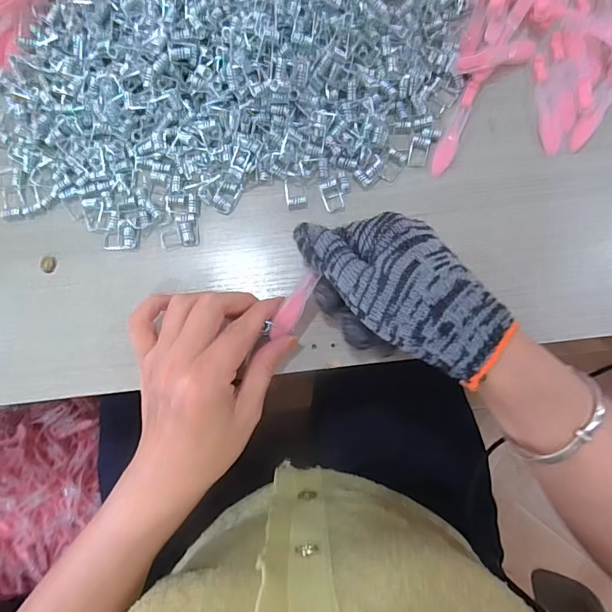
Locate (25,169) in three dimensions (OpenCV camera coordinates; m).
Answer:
(-0.205, -0.099, 0.314)

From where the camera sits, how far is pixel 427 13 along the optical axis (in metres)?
0.321

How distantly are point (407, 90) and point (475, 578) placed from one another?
31.4 centimetres

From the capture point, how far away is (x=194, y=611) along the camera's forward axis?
0.716ft

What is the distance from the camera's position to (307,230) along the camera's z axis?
26.1 centimetres

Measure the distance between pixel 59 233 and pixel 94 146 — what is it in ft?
0.223

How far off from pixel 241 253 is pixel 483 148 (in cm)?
19.6

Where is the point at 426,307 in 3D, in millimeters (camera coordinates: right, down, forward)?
(62, 1, 220)

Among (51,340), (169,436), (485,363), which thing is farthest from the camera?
(51,340)

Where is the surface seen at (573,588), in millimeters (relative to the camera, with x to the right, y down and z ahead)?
(221, 233, 355)

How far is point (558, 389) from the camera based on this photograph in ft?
0.743

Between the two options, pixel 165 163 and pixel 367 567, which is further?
pixel 165 163

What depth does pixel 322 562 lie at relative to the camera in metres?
0.248

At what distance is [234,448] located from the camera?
0.269m

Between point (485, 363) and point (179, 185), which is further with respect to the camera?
point (179, 185)

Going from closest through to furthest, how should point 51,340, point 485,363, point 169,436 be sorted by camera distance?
point 485,363 → point 169,436 → point 51,340

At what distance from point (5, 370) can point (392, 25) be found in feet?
1.208

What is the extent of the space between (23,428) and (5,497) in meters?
0.124

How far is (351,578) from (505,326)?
0.508 feet

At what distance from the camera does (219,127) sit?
0.310 m

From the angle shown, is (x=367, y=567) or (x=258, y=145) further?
(x=258, y=145)

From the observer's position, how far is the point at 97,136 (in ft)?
1.018

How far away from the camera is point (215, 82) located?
30.4 centimetres
